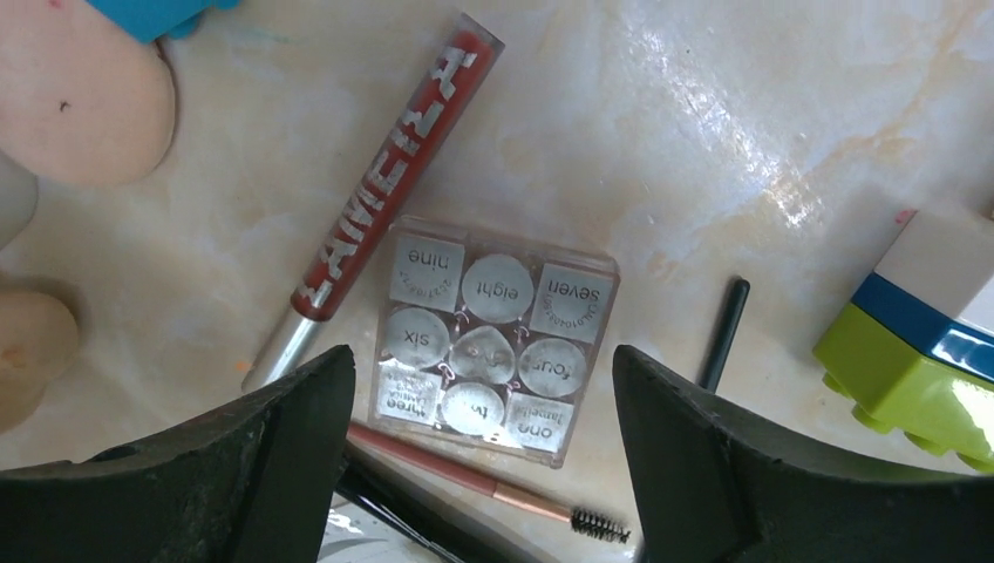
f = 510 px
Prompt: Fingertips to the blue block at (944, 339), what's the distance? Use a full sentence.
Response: Distance from the claw tips to the blue block at (944, 339) is estimated at 11 cm.

